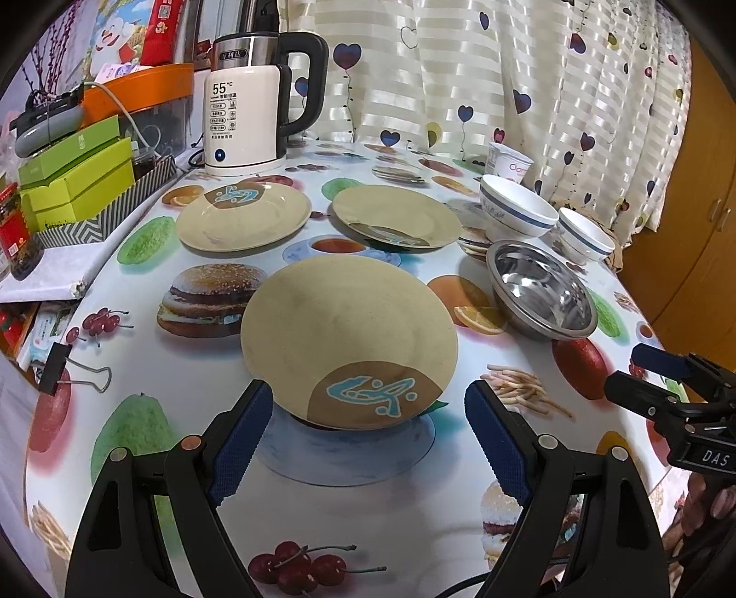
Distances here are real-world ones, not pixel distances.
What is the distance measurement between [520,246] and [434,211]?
121 mm

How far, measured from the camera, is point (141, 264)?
0.711ft

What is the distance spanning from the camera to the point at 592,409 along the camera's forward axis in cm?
17.9

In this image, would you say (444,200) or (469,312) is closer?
(469,312)

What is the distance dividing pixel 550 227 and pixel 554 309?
10.7 cm

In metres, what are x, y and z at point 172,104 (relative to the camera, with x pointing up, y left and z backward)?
(0.412, 0.391, -0.354)

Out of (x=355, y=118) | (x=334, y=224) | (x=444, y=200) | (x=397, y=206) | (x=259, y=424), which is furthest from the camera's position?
(x=355, y=118)

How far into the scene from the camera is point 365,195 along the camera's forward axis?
335 millimetres

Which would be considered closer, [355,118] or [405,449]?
[405,449]

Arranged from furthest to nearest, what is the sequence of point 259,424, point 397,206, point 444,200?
point 444,200, point 397,206, point 259,424

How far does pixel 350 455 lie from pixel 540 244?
15.96 inches

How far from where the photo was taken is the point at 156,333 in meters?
0.17

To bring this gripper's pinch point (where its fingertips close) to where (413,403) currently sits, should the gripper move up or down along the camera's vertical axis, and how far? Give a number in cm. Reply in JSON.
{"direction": "down", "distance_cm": 2.1}

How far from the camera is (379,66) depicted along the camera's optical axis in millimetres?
421

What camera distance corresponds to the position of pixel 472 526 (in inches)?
4.62

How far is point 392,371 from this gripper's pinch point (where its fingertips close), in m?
0.05

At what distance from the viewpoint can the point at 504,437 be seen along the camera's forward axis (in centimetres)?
7.6

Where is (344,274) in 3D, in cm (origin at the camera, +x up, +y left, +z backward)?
(2.8, 1.7, -23.0)

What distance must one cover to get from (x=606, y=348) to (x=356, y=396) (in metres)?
0.29

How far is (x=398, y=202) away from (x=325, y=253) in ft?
0.46

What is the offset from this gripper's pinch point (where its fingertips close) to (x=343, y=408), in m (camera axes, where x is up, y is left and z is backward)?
(-0.021, 0.012, -0.021)

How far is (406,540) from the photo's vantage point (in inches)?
4.38

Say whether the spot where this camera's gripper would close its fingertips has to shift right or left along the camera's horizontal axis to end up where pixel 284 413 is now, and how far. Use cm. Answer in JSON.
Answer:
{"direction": "left", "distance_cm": 4.8}

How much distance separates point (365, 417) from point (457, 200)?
1.264 feet

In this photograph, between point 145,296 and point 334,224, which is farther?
point 334,224

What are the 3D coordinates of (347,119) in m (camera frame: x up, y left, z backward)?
(0.437, 0.042, -0.546)

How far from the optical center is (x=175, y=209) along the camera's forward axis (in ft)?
0.95
